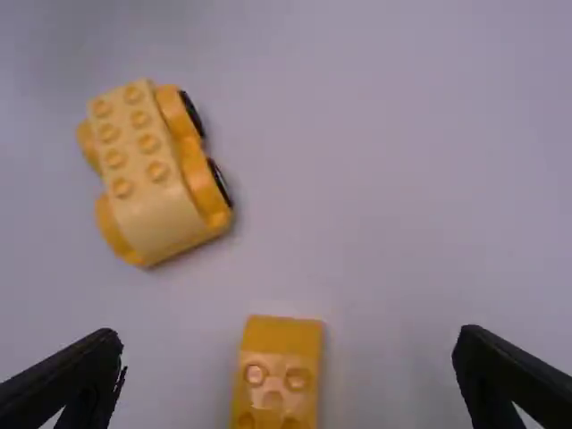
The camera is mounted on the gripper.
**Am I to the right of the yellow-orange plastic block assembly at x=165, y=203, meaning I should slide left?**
yes

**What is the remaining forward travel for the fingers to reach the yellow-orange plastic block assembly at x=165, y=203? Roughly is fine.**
Approximately 7 centimeters.

